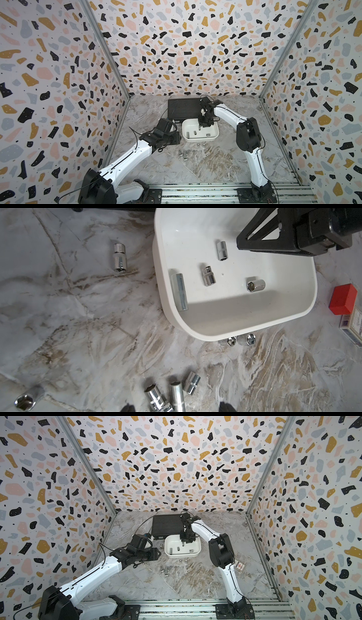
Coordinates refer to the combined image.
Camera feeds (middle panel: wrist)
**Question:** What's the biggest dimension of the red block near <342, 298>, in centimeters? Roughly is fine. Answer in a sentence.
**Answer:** End to end, the red block near <342, 298> spans about 6 centimeters.

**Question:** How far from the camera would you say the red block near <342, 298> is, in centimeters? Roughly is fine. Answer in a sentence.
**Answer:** From where the picture was taken, the red block near <342, 298> is about 36 centimeters away.

